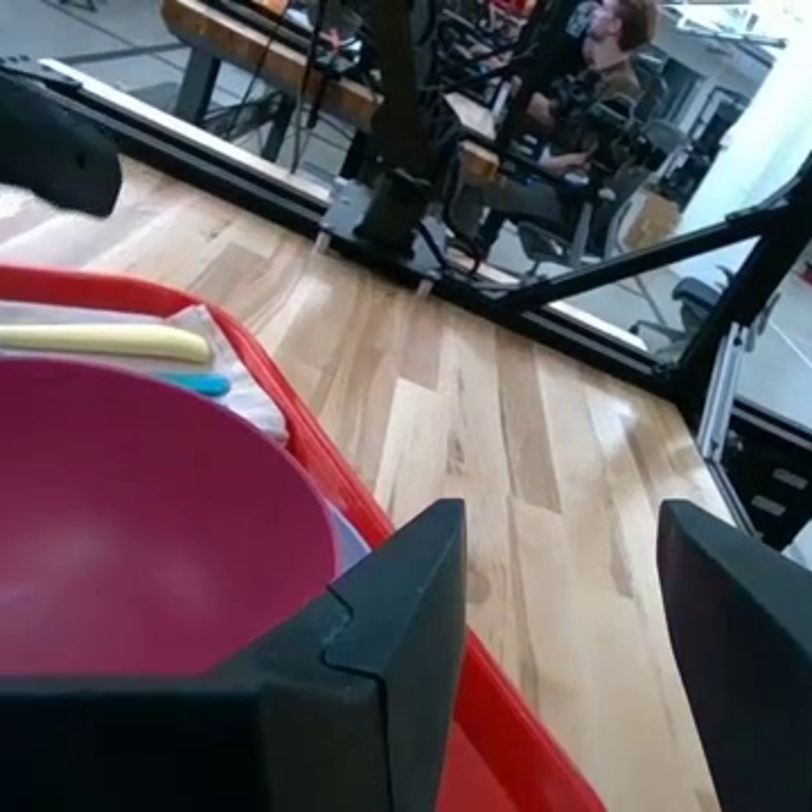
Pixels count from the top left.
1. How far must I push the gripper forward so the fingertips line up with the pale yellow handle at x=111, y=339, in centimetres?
27.7 cm.
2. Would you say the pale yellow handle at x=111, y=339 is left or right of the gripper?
Left.
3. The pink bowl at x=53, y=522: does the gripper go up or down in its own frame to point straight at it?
Down.
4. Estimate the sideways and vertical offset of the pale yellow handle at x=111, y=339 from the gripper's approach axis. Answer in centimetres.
Left: 21.9 cm and down: 3.9 cm.
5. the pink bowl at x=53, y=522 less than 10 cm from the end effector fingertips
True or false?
False.
